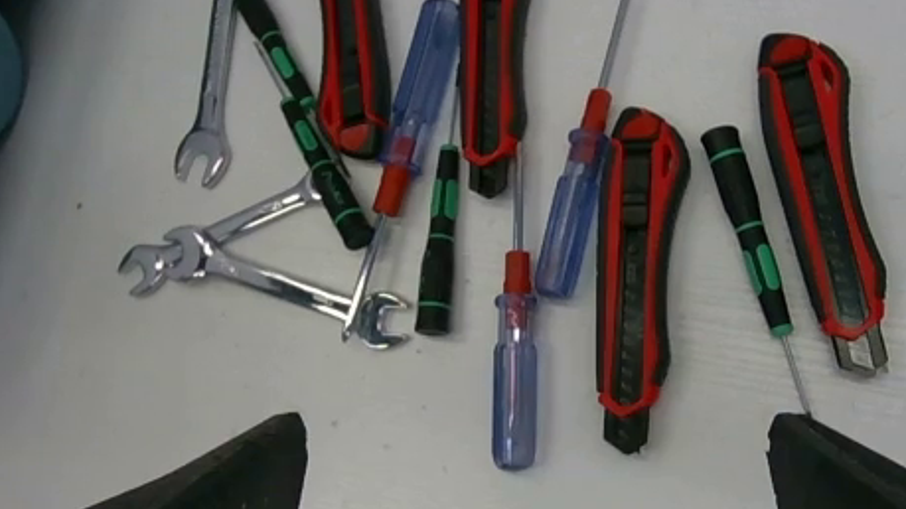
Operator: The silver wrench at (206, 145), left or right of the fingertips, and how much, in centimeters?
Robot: Estimate: 18.8cm to the left.
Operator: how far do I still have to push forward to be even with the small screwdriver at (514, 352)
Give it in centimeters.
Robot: About 14.7cm, forward only.
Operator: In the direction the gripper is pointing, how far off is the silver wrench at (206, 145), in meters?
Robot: It's 0.286m.
